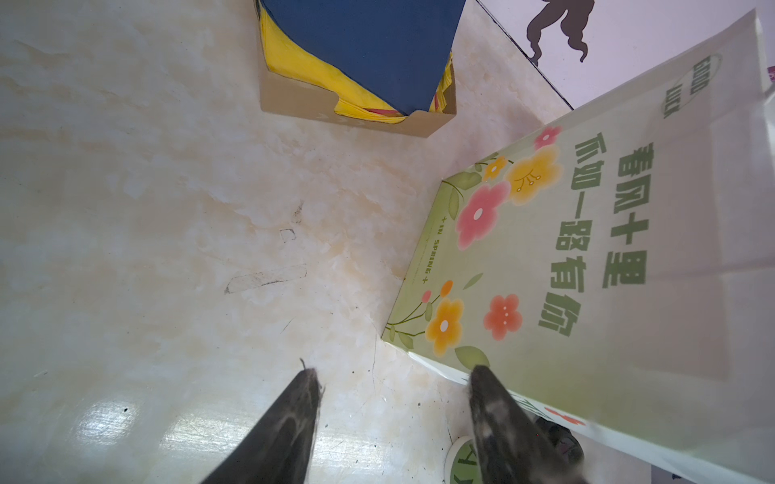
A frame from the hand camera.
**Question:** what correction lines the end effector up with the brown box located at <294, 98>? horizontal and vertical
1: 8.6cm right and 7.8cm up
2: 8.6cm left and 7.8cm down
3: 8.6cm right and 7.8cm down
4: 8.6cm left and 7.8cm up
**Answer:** 4

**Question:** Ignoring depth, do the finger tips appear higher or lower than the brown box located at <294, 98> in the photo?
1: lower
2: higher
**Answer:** 1

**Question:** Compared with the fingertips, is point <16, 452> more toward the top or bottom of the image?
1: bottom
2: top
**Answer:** 1

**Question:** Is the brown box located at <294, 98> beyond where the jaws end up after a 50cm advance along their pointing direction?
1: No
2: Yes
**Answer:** 1

